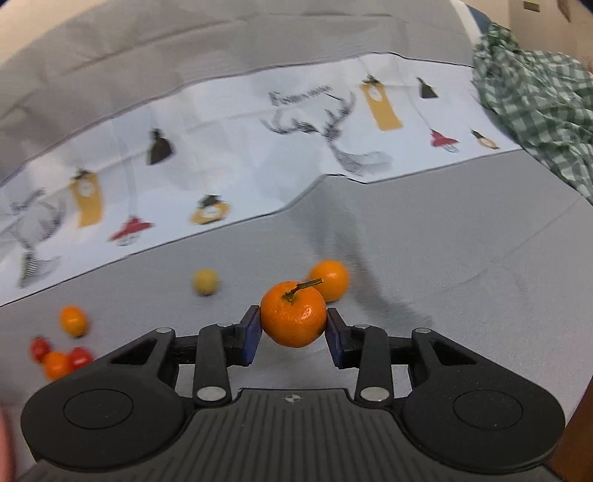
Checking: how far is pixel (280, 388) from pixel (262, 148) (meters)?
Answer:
It's about 0.392 meters.
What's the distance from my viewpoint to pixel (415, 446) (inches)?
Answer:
Its depth is about 1.6 inches.
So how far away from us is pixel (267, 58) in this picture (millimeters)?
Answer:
I'd estimate 452 millimeters.
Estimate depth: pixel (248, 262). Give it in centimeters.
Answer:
I'd say 30.6 centimeters.
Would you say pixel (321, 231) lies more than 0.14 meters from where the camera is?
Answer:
yes
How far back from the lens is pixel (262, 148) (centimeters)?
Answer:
46.4 centimeters or so.
